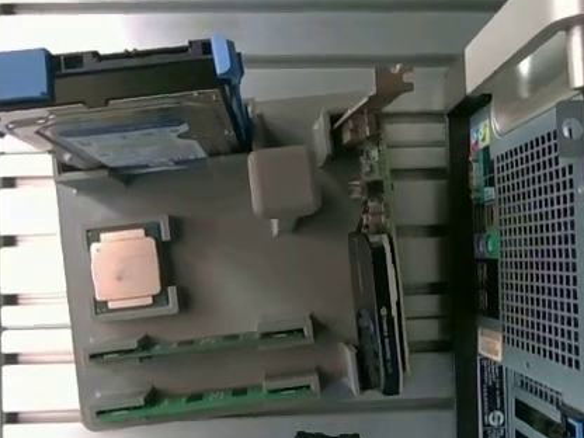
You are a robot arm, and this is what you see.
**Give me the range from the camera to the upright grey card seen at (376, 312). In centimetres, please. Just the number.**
29.8

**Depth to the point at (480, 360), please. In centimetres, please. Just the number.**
36.0

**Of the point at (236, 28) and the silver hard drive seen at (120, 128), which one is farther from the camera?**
point at (236, 28)

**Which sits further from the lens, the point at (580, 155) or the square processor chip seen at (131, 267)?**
square processor chip seen at (131, 267)

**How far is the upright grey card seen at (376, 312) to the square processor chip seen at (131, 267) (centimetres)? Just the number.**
16.1

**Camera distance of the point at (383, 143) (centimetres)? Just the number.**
30.0

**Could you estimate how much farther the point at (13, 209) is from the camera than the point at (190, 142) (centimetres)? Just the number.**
7.3

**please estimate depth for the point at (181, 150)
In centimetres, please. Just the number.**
32.1

